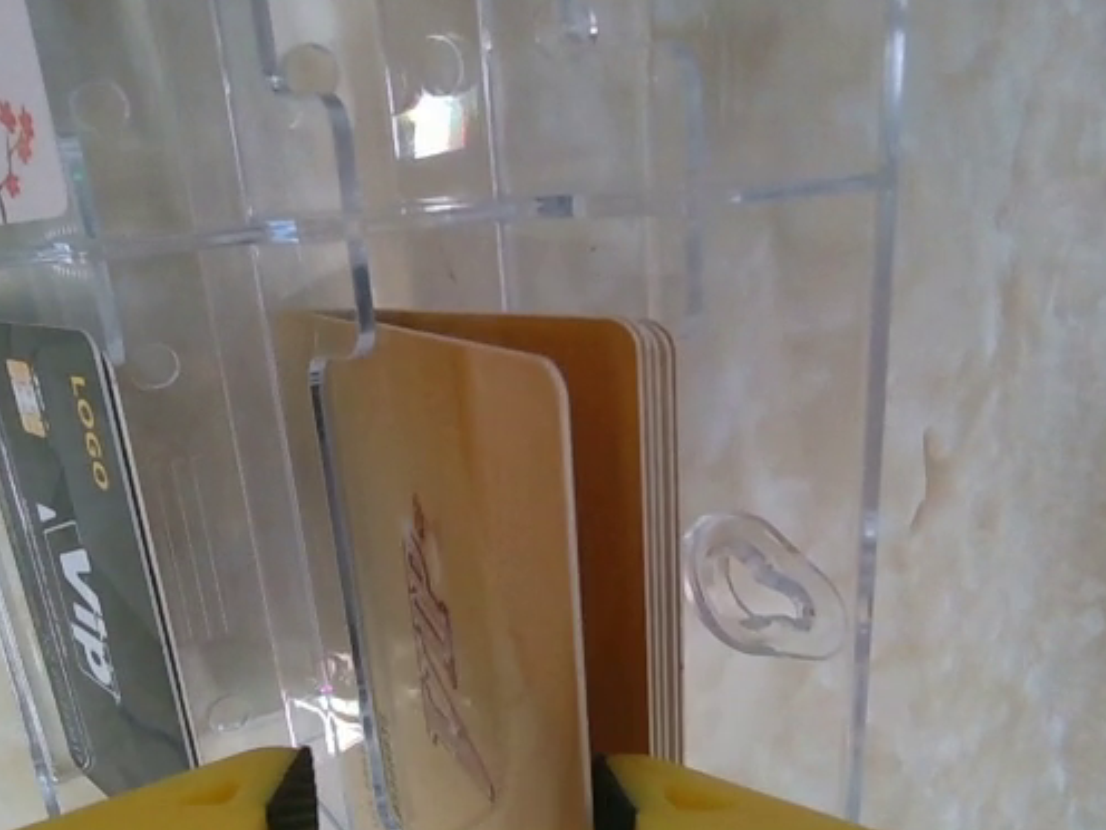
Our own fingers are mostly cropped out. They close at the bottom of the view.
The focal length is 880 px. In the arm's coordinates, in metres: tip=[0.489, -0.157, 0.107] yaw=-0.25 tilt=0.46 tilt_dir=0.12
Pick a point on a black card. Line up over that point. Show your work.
Black card: at (83, 578)
Where the gripper would land: (414, 739)
Error right in the image ≈ -0.034 m
Error up in the image ≈ 0.007 m
Image right, in the arm's axes = (cos(yaw), sin(yaw)) = (cos(-0.25), sin(-0.25)) = (0.969, -0.247)
Image up, in the arm's axes = (-sin(yaw), cos(yaw)) = (0.247, 0.969)
Move = error right · image right + error up · image up = -0.034 · (0.969, -0.247) + 0.007 · (0.247, 0.969) = (-0.031, 0.015) m
New position = tip + move = (0.489, -0.157) + (-0.031, 0.015) = (0.458, -0.142) m
Distance to move = √((-0.031)² + 0.015²) = 0.034 m
Already lined up (within 0.02 m)? 0.034 ≥ 0.02, so no
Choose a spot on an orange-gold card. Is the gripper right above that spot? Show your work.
Orange-gold card: at (484, 668)
Where the gripper would land: (414, 739)
Error right in the image ≈ 0.004 m
Error up in the image ≈ 0.014 m
Image right, in the arm's axes = (cos(yaw), sin(yaw)) = (cos(-0.25), sin(-0.25)) = (0.969, -0.247)
Image up, in the arm's axes = (-sin(yaw), cos(yaw)) = (0.247, 0.969)
Move = error right · image right + error up · image up = 0.004 · (0.969, -0.247) + 0.014 · (0.247, 0.969) = (0.007, 0.013) m
New position = tip + move = (0.489, -0.157) + (0.007, 0.013) = (0.496, -0.144) m
Distance to move = √(0.007² + 0.013²) = 0.015 m
Lined up (within 0.02 m)? 0.015 < 0.02, so yes
